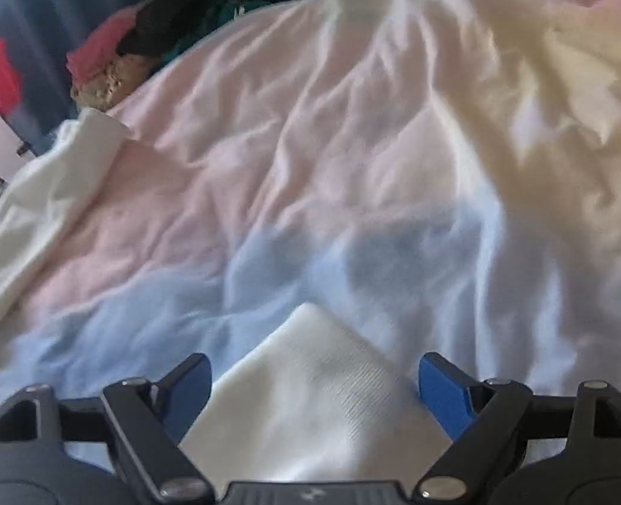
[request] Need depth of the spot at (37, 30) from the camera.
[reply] Approximately 1131 millimetres
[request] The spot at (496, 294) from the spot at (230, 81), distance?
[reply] Approximately 309 millimetres
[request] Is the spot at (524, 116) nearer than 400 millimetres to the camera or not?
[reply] Yes
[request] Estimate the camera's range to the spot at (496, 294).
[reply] Approximately 196 millimetres
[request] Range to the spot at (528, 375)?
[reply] Approximately 170 millimetres
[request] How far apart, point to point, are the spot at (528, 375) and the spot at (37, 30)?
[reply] Approximately 1588 millimetres
